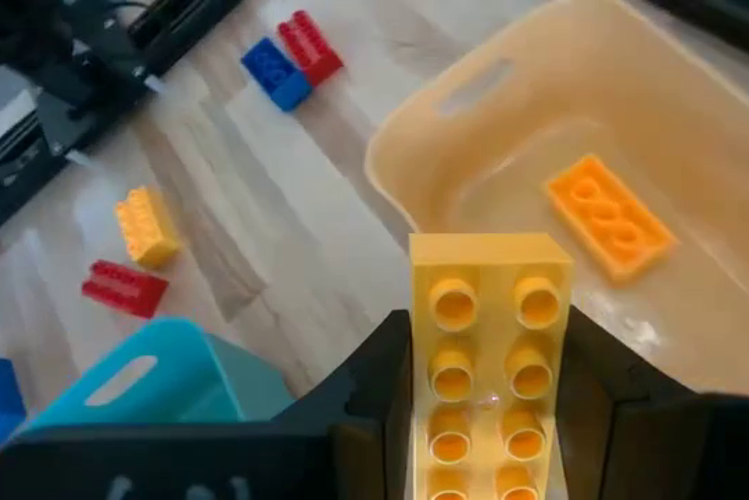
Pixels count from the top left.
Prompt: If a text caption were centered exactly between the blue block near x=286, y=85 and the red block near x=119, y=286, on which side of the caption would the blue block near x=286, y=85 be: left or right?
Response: right

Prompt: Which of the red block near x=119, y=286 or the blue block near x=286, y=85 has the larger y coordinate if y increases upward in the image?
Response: the blue block

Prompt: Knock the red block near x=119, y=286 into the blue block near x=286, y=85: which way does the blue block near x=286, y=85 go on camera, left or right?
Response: right

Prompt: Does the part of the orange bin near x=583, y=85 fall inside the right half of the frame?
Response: yes

